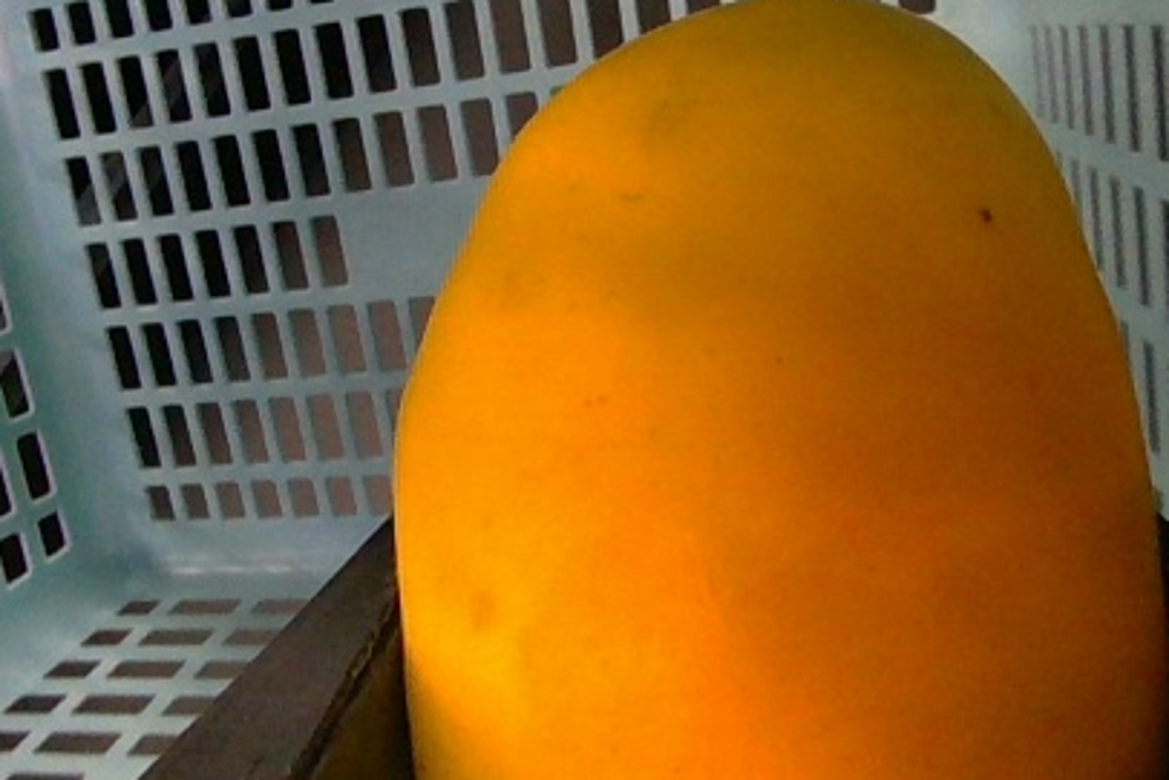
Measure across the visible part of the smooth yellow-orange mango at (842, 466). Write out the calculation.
True size ≈ 5.2 cm
Opposite edges: (396, 481), (1144, 456)
Size in pixels = √((1144 - 396)² + (481 - 456)²) = 748 px
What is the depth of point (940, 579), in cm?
6.9
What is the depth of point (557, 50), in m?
0.313
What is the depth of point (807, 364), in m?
0.070
